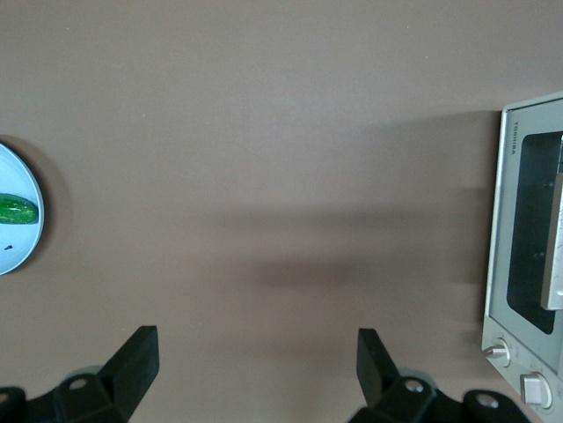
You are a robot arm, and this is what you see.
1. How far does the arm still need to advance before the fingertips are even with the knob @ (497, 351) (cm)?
27.5 cm
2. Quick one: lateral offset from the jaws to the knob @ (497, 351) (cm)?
29.1 cm right
